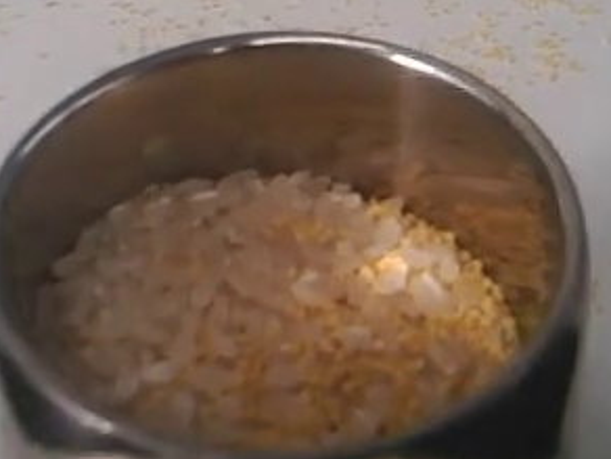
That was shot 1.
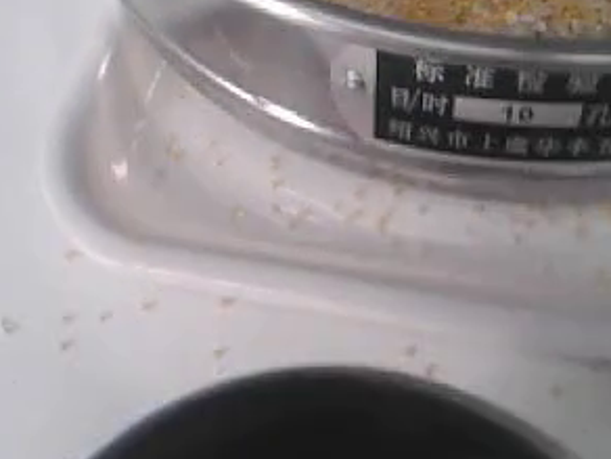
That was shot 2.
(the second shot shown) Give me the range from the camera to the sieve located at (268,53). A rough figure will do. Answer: 18 cm
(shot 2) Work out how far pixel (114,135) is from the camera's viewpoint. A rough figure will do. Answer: 21 cm
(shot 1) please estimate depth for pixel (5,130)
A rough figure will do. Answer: 24 cm
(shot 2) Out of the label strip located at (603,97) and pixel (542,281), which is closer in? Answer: the label strip located at (603,97)
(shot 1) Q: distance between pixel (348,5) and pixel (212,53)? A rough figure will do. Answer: 15 cm
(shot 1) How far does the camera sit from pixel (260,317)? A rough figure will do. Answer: 13 cm
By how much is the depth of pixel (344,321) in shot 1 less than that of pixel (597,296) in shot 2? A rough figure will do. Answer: 6 cm
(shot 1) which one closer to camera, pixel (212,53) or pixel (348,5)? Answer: pixel (212,53)
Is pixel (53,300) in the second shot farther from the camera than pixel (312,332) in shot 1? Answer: yes
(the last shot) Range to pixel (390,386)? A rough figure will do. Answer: 10 cm
